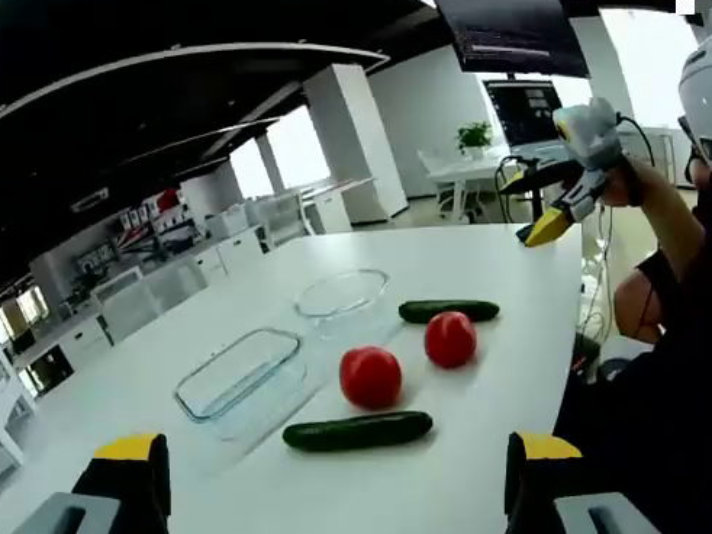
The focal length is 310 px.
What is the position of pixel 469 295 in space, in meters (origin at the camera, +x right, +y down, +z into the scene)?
(0.194, 0.046, 0.500)

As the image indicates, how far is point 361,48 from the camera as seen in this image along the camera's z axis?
3590 mm

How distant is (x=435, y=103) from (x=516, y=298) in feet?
15.250

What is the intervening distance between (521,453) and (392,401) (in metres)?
0.261

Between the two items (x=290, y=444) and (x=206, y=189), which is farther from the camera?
(x=206, y=189)

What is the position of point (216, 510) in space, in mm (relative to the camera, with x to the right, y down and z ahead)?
(-144, 255, 223)

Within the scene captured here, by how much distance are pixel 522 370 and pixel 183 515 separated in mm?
425

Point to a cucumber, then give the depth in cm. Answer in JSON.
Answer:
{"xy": [357, 431], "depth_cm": 27.3}

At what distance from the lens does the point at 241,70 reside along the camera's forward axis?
3.135 metres

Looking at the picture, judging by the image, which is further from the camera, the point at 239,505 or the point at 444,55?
the point at 444,55

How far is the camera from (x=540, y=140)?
771mm

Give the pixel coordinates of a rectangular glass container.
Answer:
[241, 375]

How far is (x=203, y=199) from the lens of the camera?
5934 mm

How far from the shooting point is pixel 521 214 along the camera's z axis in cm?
273.7

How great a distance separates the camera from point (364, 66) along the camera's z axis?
4.155m

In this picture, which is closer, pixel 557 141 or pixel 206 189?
pixel 557 141

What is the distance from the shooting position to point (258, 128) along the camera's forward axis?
18.365 ft

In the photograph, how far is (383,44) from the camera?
3596 mm

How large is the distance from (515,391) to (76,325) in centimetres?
272.1
